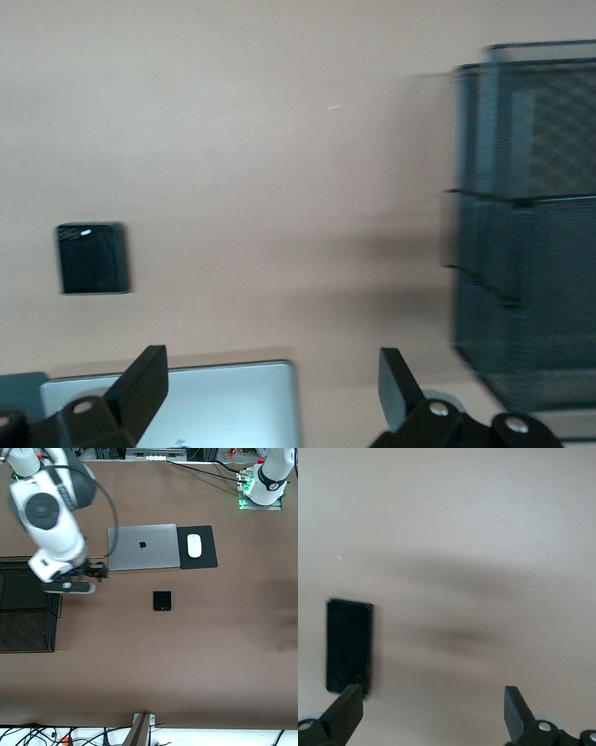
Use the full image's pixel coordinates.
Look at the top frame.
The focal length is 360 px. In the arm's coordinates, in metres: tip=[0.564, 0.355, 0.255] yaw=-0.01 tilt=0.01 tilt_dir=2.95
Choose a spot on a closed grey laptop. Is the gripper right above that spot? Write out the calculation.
Closed grey laptop: pixel (187, 402)
Going straight down, the gripper lands at: (290, 251)
Gap right in the picture ≈ -0.130 m
Gap up in the picture ≈ -0.187 m
Picture right, in the arm's axes = (cos(yaw), sin(yaw)) = (cos(-0.01), sin(-0.01)) = (1.000, -0.010)
Picture up, in the arm's axes = (-sin(yaw), cos(yaw)) = (0.010, 1.000)
Move = gap right * picture right + gap up * picture up = -0.130 * (1.000, -0.010) + (-0.187) * (0.010, 1.000) = (-0.132, -0.186) m
Target = tip + move = (0.564, 0.355) + (-0.132, -0.186) = (0.432, 0.169) m
Length of the move = sqrt((-0.132)^2 + (-0.186)^2) = 0.228 m
Lined up (within 0.02 m)? 0.228 >= 0.02, so no
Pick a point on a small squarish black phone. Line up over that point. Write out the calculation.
Small squarish black phone: pixel (91, 258)
Going straight down, the gripper lands at: (290, 251)
Gap right in the picture ≈ -0.228 m
Gap up in the picture ≈ -0.004 m
Picture right, in the arm's axes = (cos(yaw), sin(yaw)) = (cos(-0.01), sin(-0.01)) = (1.000, -0.010)
Picture up, in the arm's axes = (-sin(yaw), cos(yaw)) = (0.010, 1.000)
Move = gap right * picture right + gap up * picture up = -0.228 * (1.000, -0.010) + (-0.004) * (0.010, 1.000) = (-0.228, -0.002) m
Target = tip + move = (0.564, 0.355) + (-0.228, -0.002) = (0.336, 0.353) m
Length of the move = sqrt((-0.228)^2 + (-0.002)^2) = 0.228 m
Already lined up (within 0.02 m)? 0.228 >= 0.02, so no
